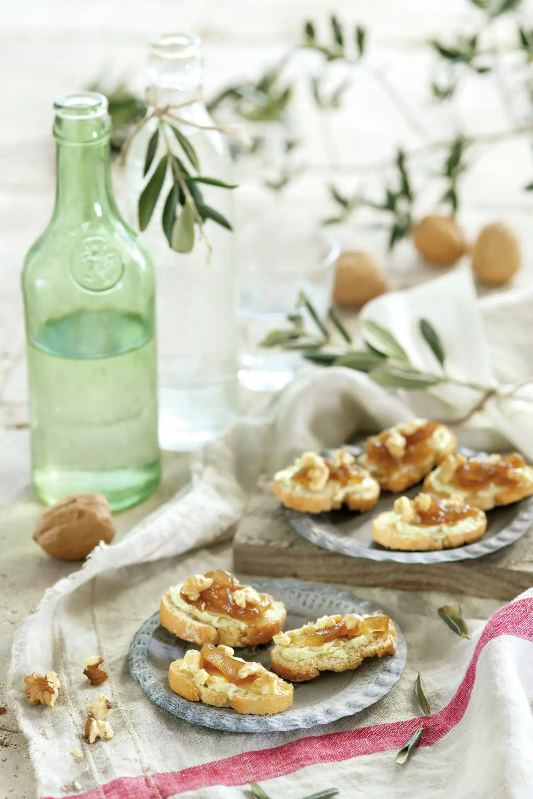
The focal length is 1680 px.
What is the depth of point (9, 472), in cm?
105.2
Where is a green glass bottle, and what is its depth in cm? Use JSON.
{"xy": [89, 328], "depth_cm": 97.6}
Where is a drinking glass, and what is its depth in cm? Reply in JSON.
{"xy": [280, 291], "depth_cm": 120.9}
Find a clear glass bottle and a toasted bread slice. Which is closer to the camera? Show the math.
Clear glass bottle: pixel (190, 273), depth ≈ 105.5 cm
Toasted bread slice: pixel (218, 620), depth ≈ 86.4 cm
Comparison: 86.4 < 105.5
Answer: toasted bread slice
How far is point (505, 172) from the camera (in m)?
1.542
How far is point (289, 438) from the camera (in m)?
1.041
